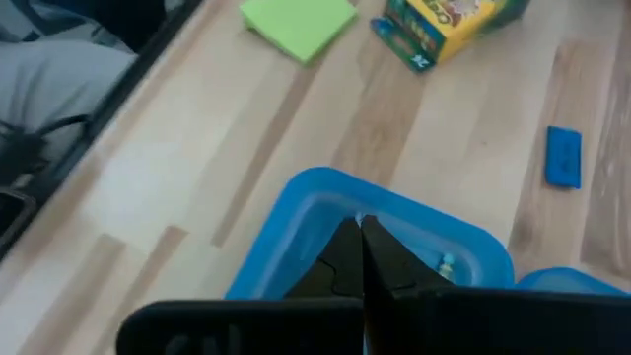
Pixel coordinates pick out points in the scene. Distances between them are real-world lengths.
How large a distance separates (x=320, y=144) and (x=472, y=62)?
5.88 inches

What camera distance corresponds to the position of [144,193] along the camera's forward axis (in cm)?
24.1

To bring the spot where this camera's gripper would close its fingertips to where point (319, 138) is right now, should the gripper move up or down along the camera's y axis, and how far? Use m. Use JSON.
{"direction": "up", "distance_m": 0.050}

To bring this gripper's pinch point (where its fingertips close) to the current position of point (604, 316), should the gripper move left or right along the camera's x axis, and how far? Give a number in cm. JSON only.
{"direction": "right", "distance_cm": 2.0}

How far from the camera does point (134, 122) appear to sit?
0.265m

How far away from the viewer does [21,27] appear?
0.808 metres

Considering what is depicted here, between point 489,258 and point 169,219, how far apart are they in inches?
8.40

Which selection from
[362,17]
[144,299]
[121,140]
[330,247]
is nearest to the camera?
[330,247]

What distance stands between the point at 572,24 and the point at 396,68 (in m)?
0.162

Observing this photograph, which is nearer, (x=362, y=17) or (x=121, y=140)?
(x=121, y=140)

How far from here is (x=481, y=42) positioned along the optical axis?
0.906ft

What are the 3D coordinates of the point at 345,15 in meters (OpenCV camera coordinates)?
(0.024, -0.148, 0.286)

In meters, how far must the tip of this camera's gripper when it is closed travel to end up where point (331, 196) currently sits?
0.103

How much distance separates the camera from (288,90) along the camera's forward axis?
0.883 ft

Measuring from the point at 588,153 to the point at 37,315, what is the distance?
40.3 cm

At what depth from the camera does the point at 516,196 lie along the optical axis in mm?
225

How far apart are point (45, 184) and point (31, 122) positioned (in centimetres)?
37.7

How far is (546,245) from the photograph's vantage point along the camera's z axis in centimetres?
21.2

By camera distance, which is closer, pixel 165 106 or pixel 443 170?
pixel 443 170

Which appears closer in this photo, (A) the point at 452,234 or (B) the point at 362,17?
(A) the point at 452,234

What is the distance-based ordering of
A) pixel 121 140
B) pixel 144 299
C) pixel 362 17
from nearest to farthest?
pixel 144 299, pixel 121 140, pixel 362 17

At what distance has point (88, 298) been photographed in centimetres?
21.4

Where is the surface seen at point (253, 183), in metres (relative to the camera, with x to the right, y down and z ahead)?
(-0.049, 0.003, 0.239)

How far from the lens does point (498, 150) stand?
9.40 inches

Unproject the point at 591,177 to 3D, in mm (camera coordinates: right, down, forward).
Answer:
(196, -1, 227)

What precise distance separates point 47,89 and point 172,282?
510 millimetres

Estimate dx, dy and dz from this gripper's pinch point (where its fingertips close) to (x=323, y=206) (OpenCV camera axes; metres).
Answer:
(-0.007, 0.000, 0.107)
